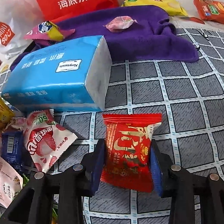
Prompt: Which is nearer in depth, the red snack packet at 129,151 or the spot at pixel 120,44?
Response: the red snack packet at 129,151

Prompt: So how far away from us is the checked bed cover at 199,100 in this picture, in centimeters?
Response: around 13 centimetres

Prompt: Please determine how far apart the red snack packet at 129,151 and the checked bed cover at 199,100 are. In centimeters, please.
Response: around 10 centimetres

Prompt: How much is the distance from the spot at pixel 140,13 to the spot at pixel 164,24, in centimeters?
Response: around 15 centimetres

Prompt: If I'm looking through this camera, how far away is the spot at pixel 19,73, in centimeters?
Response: around 15 centimetres

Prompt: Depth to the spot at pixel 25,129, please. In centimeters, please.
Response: around 14 centimetres

